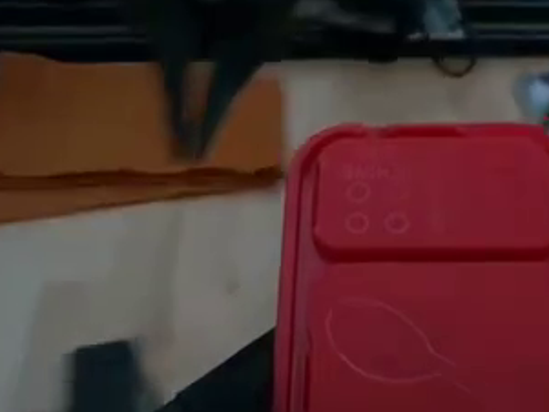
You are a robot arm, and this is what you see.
Q: Depth of the red tin at 442,332 from the viewer?
A: 7.8 cm.
Q: The red tin at 442,332 from the point at 170,385, distance?
A: 30.0 cm.
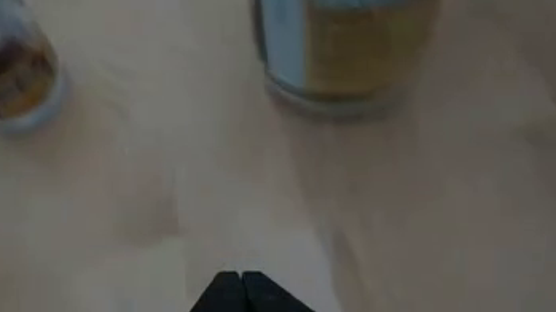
Q: Depth of the tan-lidded jar at 5,64 from the viewer?
A: 17.3 cm.
Q: The point at 502,64 from the tan-lidded jar at 5,64, distance?
A: 17.5 cm.
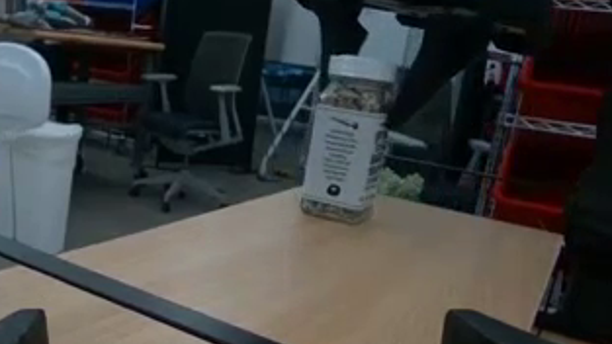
Q: Depth of the point at 300,301 from the viewer?
A: 27.9 cm.
Q: The white-capped spice jar at 347,141 from the point at 548,22, distance?
A: 13.8 cm.
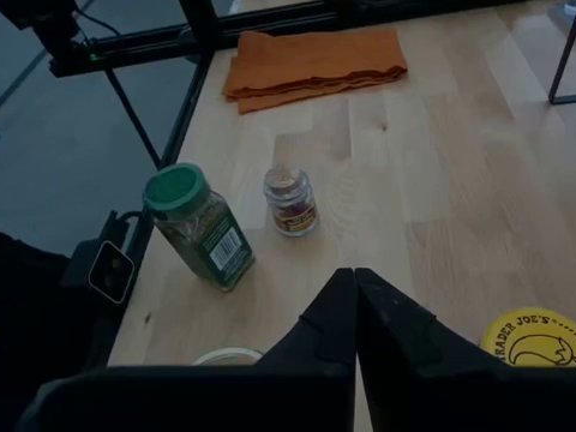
Q: Depth of the point at 241,125 from the viewer?
A: 48.8 cm.
Q: The small amber jar at 289,201 from the green-lidded oregano jar at 197,228, distance?
A: 8.2 cm.
